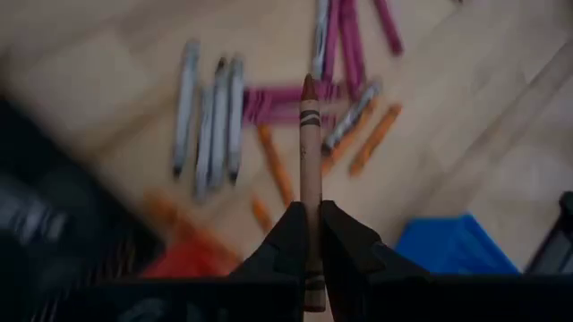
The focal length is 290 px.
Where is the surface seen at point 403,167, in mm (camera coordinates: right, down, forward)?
(112, 4, 283)

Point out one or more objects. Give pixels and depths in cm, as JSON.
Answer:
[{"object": "brown crayon", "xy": [310, 170], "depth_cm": 10.4}]

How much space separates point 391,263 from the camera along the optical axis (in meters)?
0.061

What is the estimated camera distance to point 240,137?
0.209 meters

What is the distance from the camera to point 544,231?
400 millimetres

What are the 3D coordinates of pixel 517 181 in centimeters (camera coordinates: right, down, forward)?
(29.4, 2.2, 36.8)

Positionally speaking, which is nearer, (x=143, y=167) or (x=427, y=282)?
(x=427, y=282)

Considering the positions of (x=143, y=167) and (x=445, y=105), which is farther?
(x=445, y=105)

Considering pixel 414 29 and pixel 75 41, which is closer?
pixel 75 41

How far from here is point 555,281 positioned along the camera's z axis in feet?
0.115

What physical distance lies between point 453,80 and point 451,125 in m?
0.048

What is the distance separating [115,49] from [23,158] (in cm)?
8.0

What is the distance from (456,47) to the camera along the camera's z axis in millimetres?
309

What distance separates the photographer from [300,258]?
6.3 centimetres

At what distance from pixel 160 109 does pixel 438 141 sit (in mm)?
266

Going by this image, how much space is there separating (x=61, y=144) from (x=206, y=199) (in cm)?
9.0

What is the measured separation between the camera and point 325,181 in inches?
9.67

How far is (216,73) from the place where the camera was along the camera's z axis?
0.667 ft
